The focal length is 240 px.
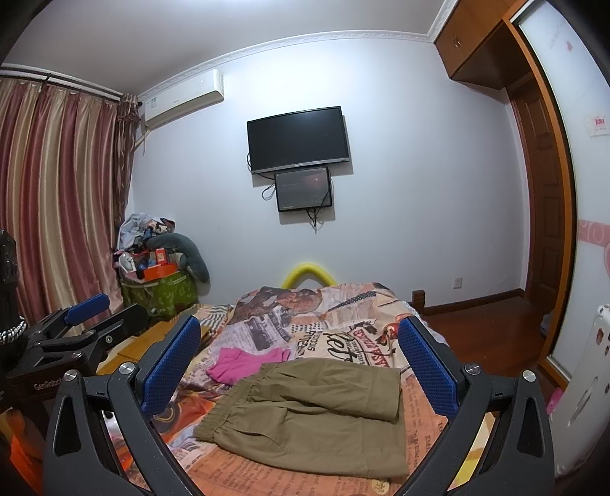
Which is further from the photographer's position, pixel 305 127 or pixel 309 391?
pixel 305 127

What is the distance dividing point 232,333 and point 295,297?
0.32m

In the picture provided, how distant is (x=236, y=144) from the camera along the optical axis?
5.532 ft

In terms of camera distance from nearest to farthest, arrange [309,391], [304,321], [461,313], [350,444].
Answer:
[350,444]
[309,391]
[304,321]
[461,313]

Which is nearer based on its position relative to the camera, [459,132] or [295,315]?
[295,315]

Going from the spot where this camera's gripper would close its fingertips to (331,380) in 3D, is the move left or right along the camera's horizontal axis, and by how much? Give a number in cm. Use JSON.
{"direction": "right", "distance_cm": 7.3}

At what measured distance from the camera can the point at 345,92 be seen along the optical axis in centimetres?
148.2

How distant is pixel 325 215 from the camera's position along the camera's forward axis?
170.2cm

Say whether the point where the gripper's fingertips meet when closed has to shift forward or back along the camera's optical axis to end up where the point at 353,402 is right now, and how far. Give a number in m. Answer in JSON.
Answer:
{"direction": "forward", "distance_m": 0.265}

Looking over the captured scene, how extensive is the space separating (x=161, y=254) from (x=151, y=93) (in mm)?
1708

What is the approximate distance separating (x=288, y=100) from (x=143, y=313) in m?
1.88

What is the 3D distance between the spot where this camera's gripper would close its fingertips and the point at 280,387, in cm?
41.3

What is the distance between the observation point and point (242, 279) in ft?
6.19

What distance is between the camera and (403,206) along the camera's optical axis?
5.259 feet

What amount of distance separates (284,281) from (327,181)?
829mm

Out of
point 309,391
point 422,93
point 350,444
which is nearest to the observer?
point 350,444

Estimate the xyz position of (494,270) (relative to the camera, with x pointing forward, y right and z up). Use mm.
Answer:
(1567, 1759, -152)

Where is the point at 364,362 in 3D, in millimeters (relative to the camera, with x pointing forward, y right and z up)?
(572, 178, -294)

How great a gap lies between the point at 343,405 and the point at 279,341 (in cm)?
46.9

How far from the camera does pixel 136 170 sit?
1.86 m

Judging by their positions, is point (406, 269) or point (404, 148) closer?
point (404, 148)

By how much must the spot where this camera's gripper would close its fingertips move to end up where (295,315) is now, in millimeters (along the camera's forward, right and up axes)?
(807, -14, -217)

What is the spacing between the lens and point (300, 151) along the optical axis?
1556 millimetres

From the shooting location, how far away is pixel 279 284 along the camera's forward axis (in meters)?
1.85

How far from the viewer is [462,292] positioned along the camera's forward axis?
5.431ft

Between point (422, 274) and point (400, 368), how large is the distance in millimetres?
1398

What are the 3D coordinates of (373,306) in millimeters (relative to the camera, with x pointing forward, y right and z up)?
(830, 277, -197)
